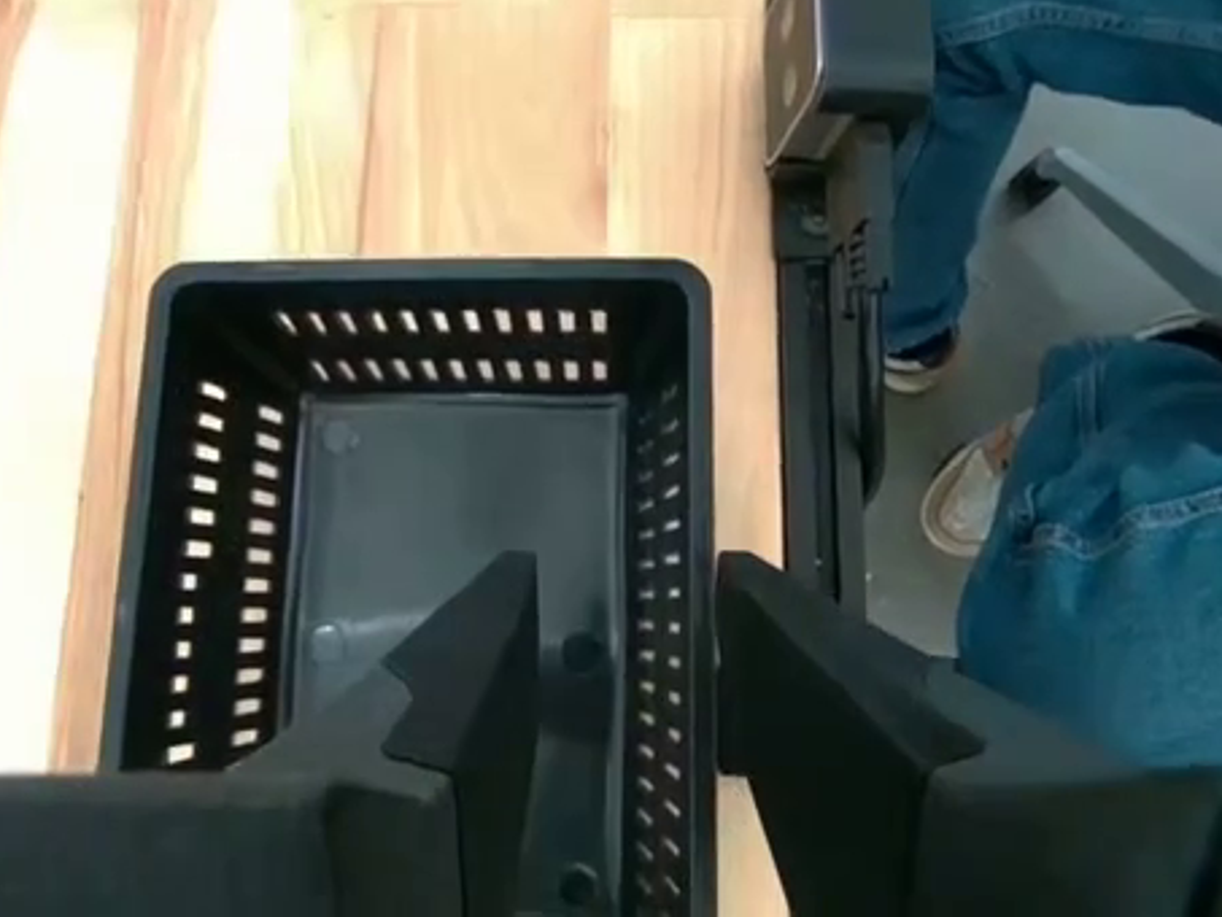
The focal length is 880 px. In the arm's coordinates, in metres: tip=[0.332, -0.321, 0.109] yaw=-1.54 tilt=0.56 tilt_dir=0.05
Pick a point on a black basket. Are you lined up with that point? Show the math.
Black basket: at (419, 416)
Where the gripper would land: (597, 612)
Error right in the picture: about -0.046 m
Error up in the picture: about 0.051 m
Picture right, in the arm's axes = (cos(yaw), sin(yaw)) = (cos(-1.54), sin(-1.54)) = (0.031, -1.000)
Picture up, in the arm's axes = (-sin(yaw), cos(yaw)) = (1.000, 0.031)
Move = error right * picture right + error up * picture up = -0.046 * (0.031, -1.000) + 0.051 * (1.000, 0.031) = (0.050, 0.048) m
Target = tip + move = (0.332, -0.321) + (0.050, 0.048) = (0.382, -0.273) m
Length of the move = sqrt(0.050^2 + 0.048^2) = 0.069 m
Lined up (within 0.02 m)? 0.069 >= 0.02, so no
